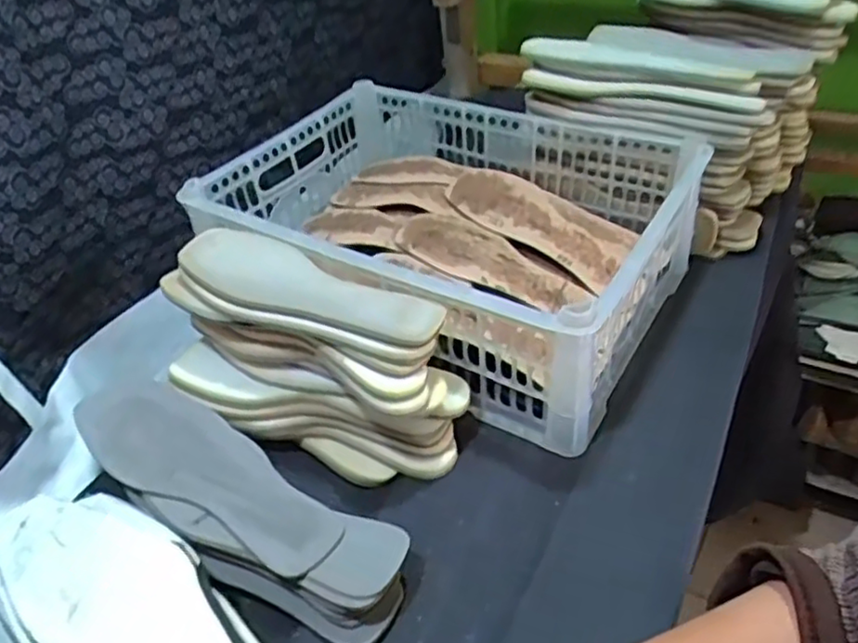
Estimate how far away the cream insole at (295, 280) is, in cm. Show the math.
Edge pixels: (181, 248), (436, 333)
Actual size ≈ 21.6 cm
Apparent size = sqrt((436 - 181)^2 + (333 - 248)^2) = 269 px
Focal length ≈ 680 px
Depth = focal length * actual size / apparent size = 680 * 21.6 / 269 = 54.6 cm
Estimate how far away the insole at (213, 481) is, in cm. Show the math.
Edge pixels: (83, 399), (334, 550)
Actual size ≈ 22.5 cm
Apparent size = sqrt((334 - 83)^2 + (550 - 399)^2) = 293 px
Depth = focal length * actual size / apparent size = 680 * 22.5 / 293 = 52.2 cm
